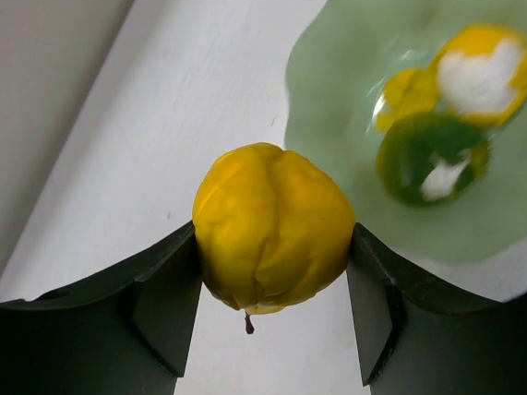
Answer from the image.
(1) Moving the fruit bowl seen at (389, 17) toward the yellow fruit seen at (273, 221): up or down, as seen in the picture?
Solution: down
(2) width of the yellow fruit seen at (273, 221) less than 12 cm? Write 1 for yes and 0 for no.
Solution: 1
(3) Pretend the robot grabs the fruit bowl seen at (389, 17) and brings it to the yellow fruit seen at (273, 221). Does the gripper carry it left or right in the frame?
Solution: left
